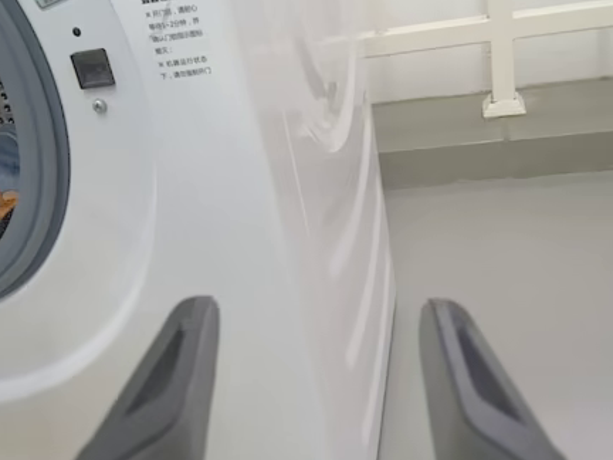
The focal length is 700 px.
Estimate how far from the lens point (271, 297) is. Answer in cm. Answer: Roughly 44.4 cm from the viewpoint.
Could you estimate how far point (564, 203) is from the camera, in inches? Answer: Somewhere near 43.9 in.
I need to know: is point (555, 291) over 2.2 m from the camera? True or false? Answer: False
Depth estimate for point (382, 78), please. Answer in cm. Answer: It's roughly 136.7 cm from the lens.
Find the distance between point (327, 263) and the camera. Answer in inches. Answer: I'd estimate 20.5 in.
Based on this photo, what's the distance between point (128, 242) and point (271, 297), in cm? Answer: The distance is about 10.4 cm.
